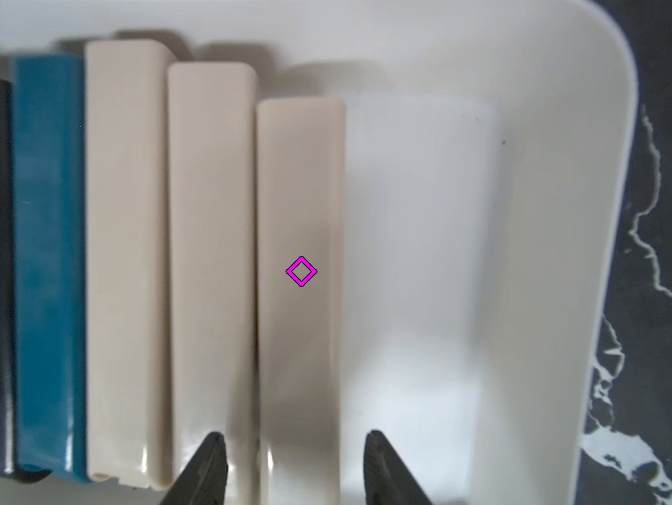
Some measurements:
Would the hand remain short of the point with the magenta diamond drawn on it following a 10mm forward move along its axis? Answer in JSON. {"answer": true}
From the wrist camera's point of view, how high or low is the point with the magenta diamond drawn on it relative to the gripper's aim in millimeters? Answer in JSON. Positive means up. {"up_mm": 43}
